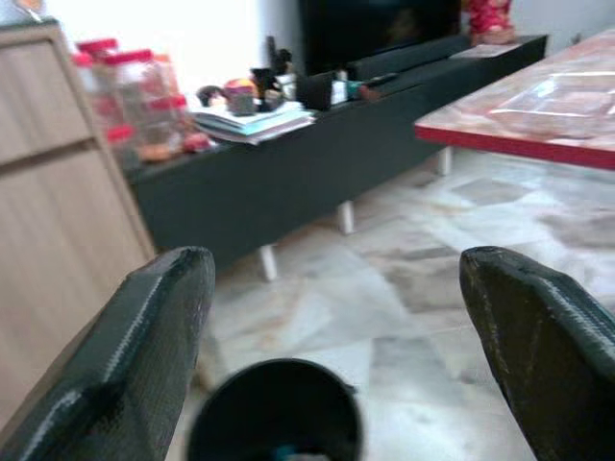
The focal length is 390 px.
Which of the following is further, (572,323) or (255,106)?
(255,106)

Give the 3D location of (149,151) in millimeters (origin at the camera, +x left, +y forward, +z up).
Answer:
(401, 966, 189)

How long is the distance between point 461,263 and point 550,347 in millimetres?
38

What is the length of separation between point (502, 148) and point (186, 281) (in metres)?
0.40

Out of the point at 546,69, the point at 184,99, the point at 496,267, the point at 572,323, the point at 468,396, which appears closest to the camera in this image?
the point at 572,323

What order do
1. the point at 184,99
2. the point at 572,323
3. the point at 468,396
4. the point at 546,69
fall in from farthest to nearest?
1. the point at 184,99
2. the point at 468,396
3. the point at 546,69
4. the point at 572,323

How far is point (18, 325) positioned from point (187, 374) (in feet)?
2.57

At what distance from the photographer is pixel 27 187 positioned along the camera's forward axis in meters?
0.63

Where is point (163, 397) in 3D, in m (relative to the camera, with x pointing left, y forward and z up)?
(0.027, 0.070, -0.030)

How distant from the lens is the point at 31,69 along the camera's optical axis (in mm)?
579

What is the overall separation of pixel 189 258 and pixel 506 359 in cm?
7.1

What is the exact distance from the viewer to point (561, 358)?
0.211ft

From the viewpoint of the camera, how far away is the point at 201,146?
3.304 feet

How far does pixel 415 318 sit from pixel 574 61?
0.77 meters

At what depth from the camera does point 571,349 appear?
0.203 ft

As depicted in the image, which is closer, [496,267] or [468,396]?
[496,267]

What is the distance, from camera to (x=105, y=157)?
2.253 feet

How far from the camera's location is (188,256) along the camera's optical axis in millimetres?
87

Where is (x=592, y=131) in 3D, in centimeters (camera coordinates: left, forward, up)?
(-25.6, 35.6, 8.8)

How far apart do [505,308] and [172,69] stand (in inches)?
45.15

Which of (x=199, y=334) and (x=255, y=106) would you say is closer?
(x=199, y=334)

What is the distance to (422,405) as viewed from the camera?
92.4cm

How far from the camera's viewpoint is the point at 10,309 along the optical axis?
2.188ft
